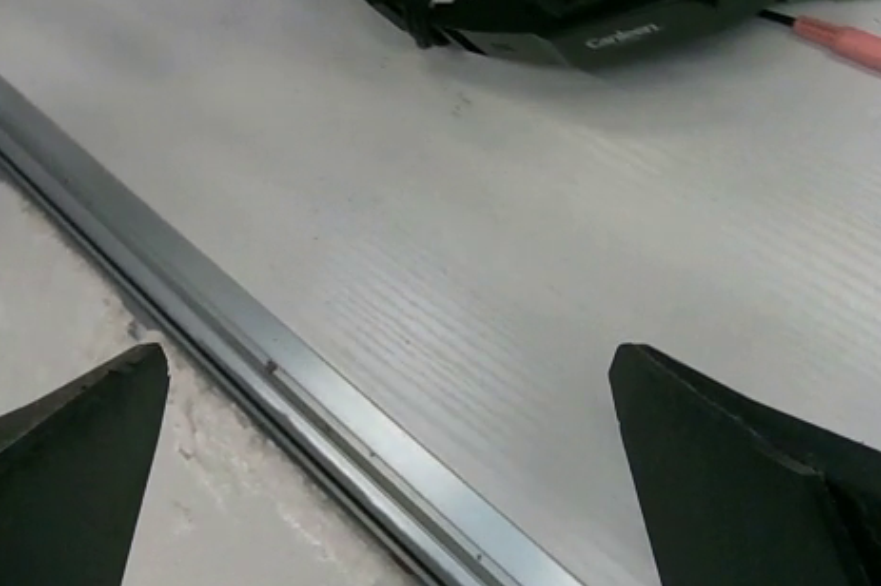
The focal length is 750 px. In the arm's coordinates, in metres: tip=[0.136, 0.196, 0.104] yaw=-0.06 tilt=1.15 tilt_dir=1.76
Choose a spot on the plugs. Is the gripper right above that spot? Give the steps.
Plugs: at (870, 42)
Spot straight below the gripper: (558, 389)
Offset right in the picture: about 0.104 m
Offset up in the picture: about 0.100 m
Picture right, in the arm's axes = (cos(yaw), sin(yaw)) = (cos(-0.06), sin(-0.06)) = (0.998, -0.060)
Picture up, in the arm's axes = (-sin(yaw), cos(yaw)) = (0.060, 0.998)
Move = offset right * picture right + offset up * picture up = 0.104 * (0.998, -0.060) + 0.100 * (0.060, 0.998) = (0.110, 0.094) m
Goal = tip + move = (0.136, 0.196) + (0.110, 0.094) = (0.246, 0.290) m
Length of the move = sqrt(0.110^2 + 0.094^2) = 0.145 m
Lined up (within 0.02 m)? 0.145 >= 0.02, so no
